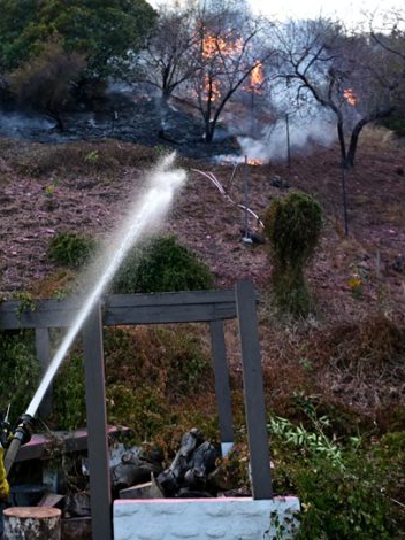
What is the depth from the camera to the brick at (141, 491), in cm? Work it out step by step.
Edges: (118, 493), (162, 492)
Real size across the view: about 35.5 cm
Size in pixels = sqrt((162 - 118)^2 + (493 - 492)^2) = 44 px
Focal length: about 700 px
Depth = focal length * real size / size in pixels = 700 * 35.5 / 44 = 564.8 cm
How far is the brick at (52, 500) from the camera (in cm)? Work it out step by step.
Edges: (37, 505), (64, 496)
Real size across the view: about 22.7 cm
Size in pixels = sqrt((64 - 37)^2 + (505 - 496)^2) = 28 px
Depth = focal length * real size / size in pixels = 700 * 22.7 / 28 = 567.5 cm
